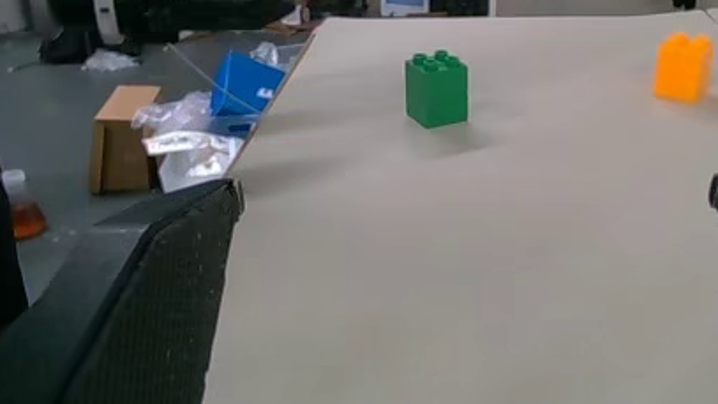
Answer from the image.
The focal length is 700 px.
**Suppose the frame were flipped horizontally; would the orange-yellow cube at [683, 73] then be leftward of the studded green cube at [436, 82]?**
Yes

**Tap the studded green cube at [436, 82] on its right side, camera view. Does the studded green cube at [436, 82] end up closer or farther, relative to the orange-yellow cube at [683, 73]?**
Farther

